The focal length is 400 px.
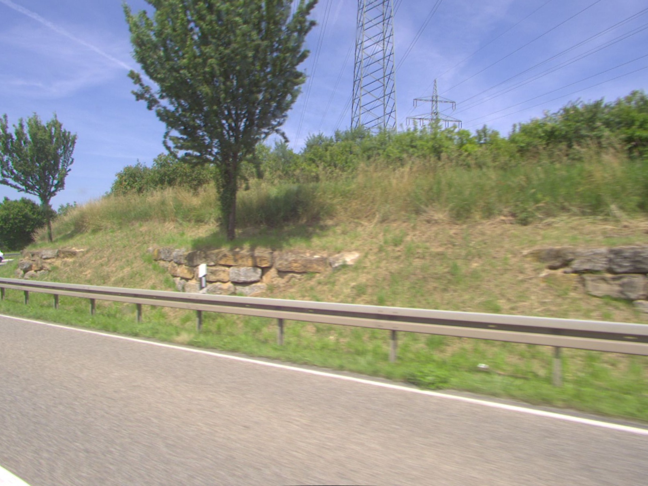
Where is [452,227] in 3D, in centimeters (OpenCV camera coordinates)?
(318, -35, 976)

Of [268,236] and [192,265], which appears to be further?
[268,236]

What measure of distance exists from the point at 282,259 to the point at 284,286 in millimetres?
648

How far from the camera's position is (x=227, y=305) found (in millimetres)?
7105

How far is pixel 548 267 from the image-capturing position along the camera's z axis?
718 centimetres

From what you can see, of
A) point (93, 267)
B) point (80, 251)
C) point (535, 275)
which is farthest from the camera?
point (80, 251)

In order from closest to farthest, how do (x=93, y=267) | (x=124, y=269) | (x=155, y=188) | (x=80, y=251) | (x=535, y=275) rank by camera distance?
(x=535, y=275), (x=124, y=269), (x=93, y=267), (x=80, y=251), (x=155, y=188)

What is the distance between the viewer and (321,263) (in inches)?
381

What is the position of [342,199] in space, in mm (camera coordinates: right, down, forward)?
(570, -1323, 12441)

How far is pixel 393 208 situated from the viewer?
11.1 metres

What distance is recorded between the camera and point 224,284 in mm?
10328

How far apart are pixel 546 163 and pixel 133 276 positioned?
12254 millimetres

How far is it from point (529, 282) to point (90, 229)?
18.1 metres

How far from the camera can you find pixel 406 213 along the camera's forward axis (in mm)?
10742

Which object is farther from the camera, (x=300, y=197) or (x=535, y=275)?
(x=300, y=197)

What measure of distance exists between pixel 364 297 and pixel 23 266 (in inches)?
643

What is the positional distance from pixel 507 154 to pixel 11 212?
8423cm

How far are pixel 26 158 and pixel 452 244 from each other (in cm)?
1816

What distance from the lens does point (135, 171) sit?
21201mm

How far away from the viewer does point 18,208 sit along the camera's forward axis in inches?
2773

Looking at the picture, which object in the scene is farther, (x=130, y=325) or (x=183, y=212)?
(x=183, y=212)

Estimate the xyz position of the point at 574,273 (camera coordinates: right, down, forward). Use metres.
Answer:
(4.30, 0.50, 6.76)

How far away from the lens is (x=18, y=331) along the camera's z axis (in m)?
8.10
